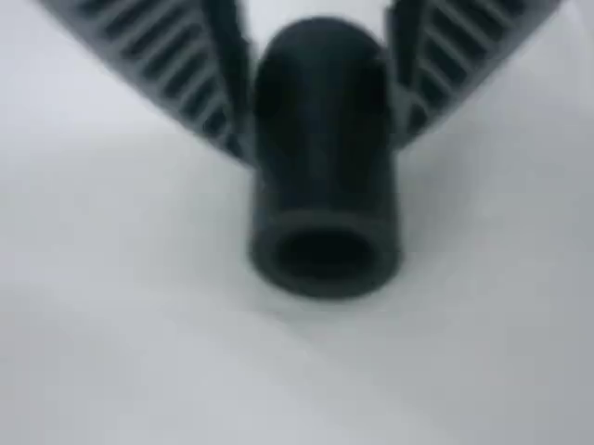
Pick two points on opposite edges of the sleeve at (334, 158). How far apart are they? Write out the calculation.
Actual size ≈ 3.0 cm
Opposite edges: (259, 158), (393, 158)
Size in pixels = 393 - 259 = 134 px
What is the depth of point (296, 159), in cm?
8.6
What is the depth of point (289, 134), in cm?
8.8
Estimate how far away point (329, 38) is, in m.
0.09
